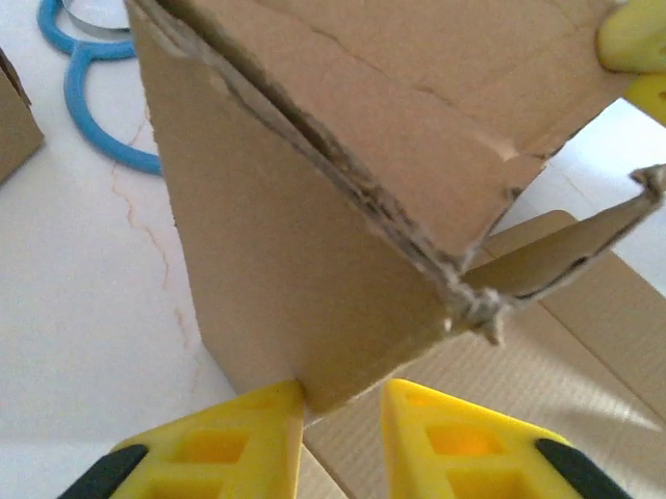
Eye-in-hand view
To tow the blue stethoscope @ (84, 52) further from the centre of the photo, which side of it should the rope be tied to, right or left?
left

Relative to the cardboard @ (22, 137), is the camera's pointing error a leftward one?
no

